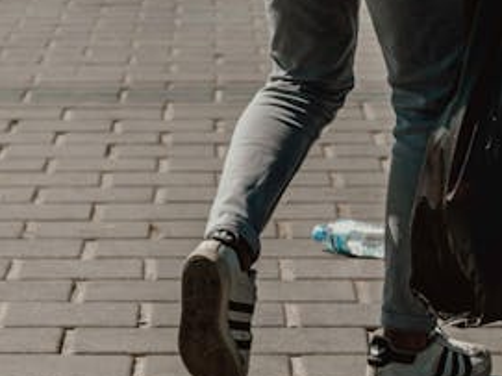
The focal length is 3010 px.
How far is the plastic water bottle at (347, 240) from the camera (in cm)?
618.8
